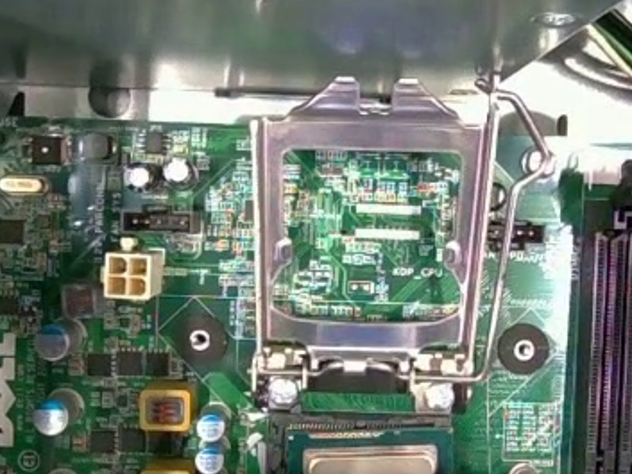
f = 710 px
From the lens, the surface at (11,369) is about 0.166 m away.
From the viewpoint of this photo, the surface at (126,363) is 0.166 m away.
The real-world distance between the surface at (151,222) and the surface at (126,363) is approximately 0.034 m.
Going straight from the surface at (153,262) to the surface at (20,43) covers 0.052 m.
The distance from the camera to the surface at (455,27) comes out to 0.105 m.
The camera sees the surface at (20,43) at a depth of 0.128 m.
